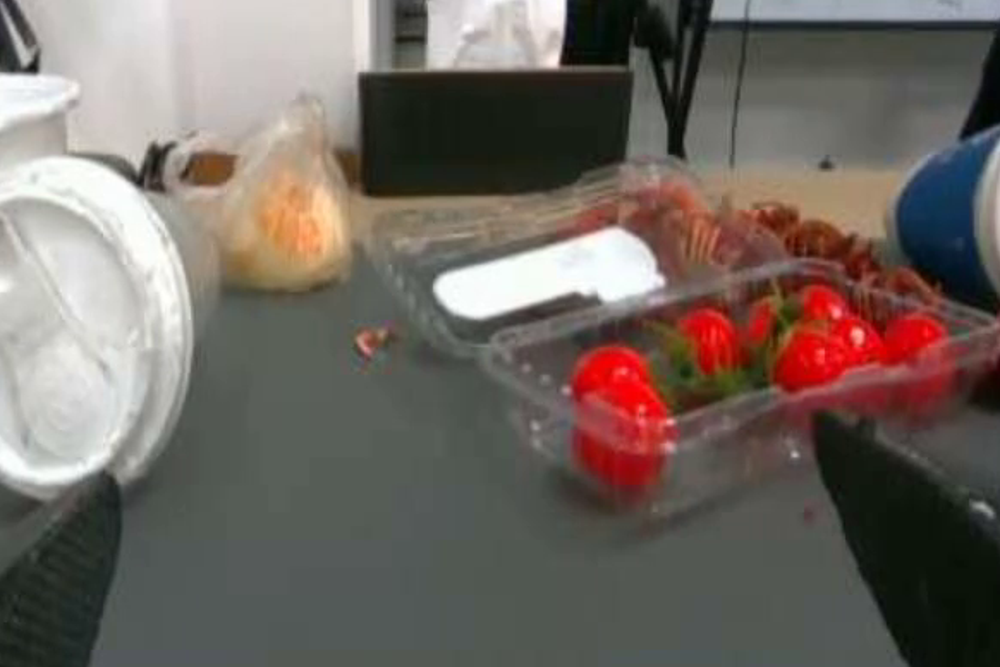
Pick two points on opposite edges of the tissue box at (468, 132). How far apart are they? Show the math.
Real size ≈ 22.6 cm
Edges: (362, 134), (628, 129)
Size in pixels = √((628 − 362)² + (134 − 129)²) = 266 px
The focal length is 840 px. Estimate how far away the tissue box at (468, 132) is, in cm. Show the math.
Depth = focal length × real size / size in pixels = 840 × 22.6 / 266 = 71.4 cm
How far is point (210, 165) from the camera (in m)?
0.764
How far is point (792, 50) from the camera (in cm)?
265.2
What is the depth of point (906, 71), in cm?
265.9
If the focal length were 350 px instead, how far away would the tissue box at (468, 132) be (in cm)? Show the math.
Depth = focal length × real size / size in pixels = 350 × 22.6 / 266 = 29.7 cm
